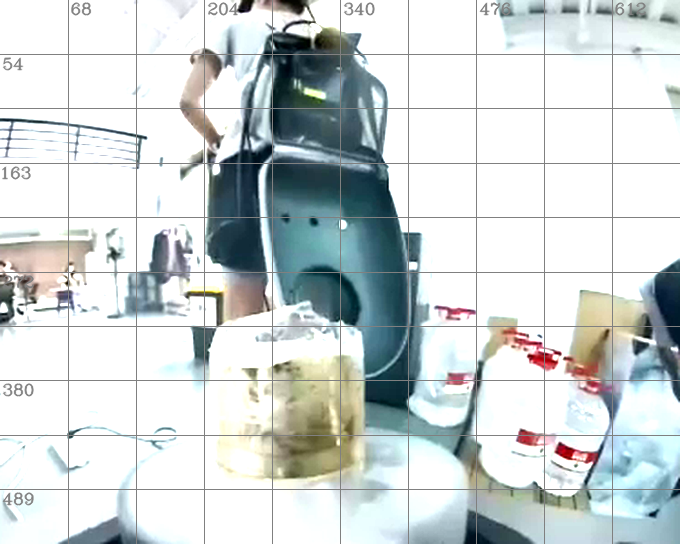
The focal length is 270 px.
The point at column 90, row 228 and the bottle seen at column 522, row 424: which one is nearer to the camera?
the bottle seen at column 522, row 424

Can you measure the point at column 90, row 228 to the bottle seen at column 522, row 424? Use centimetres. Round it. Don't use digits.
nine hundred eighty-six centimetres

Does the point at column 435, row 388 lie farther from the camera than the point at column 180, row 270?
nope

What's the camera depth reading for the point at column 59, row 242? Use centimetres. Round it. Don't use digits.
five hundred forty-nine centimetres

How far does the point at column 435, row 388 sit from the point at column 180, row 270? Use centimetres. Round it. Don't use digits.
three hundred eighty-one centimetres

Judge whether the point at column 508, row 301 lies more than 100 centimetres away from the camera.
yep

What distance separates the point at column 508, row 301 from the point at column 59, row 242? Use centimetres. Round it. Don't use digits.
nine hundred sixty-seven centimetres

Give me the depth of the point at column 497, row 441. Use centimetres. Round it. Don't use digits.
eighty-seven centimetres

